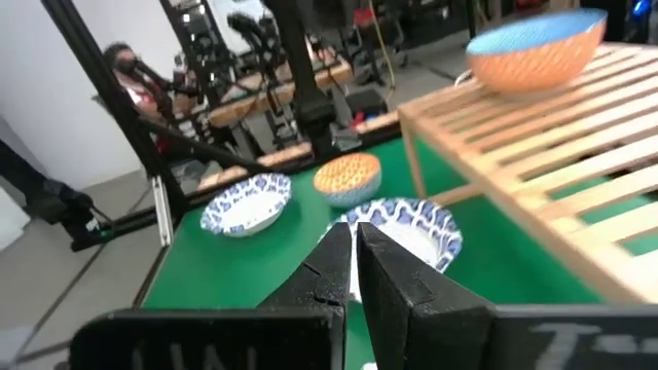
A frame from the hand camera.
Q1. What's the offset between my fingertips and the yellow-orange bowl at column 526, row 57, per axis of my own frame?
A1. 16.7 centimeters to the right; 6.0 centimeters up; 22.4 centimeters forward

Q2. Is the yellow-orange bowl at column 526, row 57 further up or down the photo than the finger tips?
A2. up

